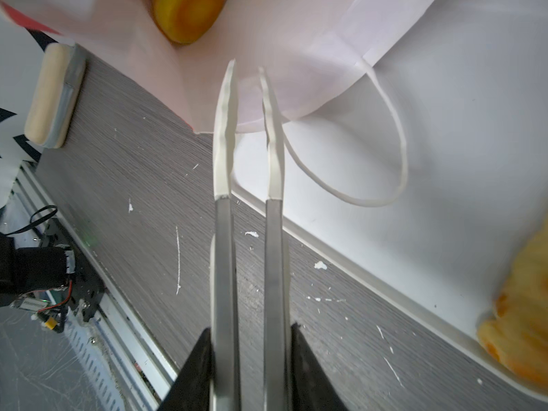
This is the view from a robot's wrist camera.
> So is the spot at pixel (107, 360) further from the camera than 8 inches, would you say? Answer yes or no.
Yes.
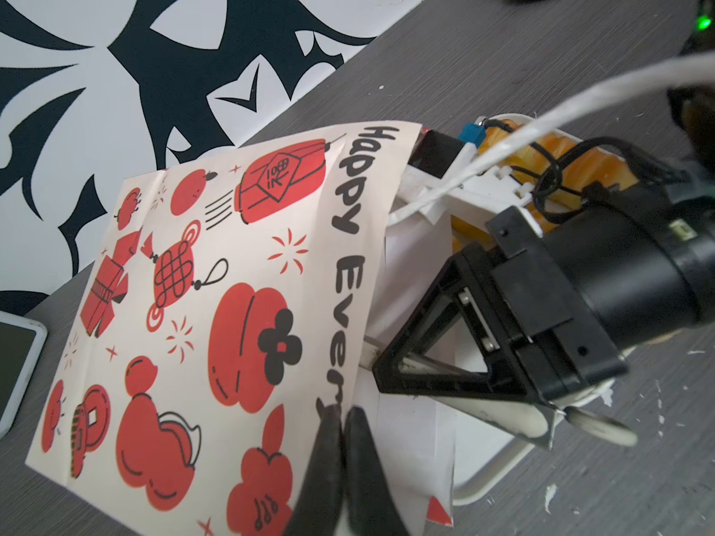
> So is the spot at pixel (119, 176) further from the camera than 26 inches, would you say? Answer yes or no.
No.
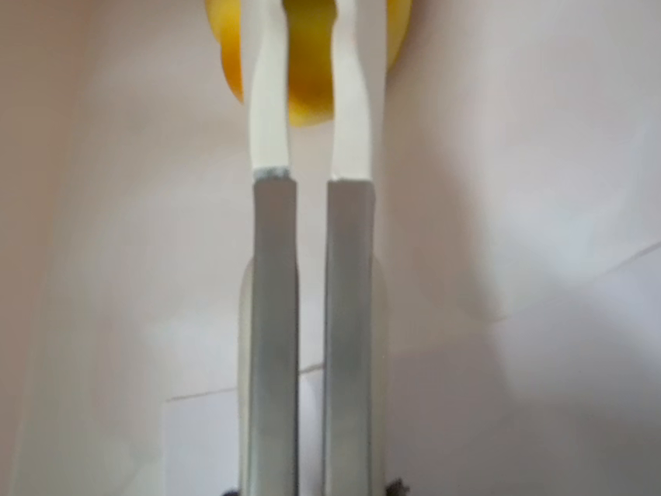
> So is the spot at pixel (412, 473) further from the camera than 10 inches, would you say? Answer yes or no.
No.
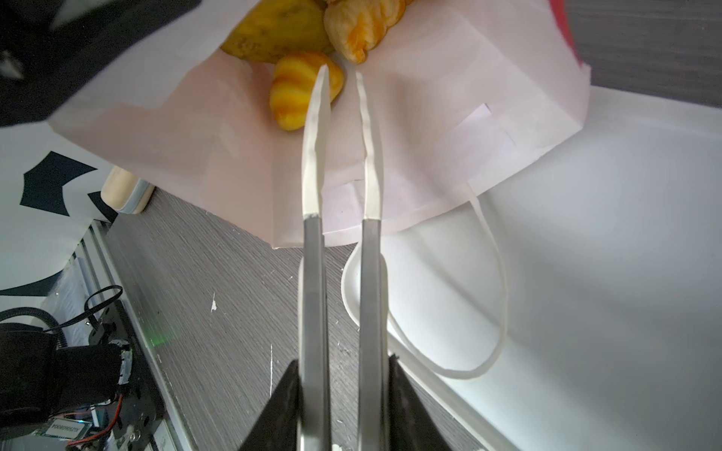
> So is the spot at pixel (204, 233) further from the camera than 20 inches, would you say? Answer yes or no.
No.
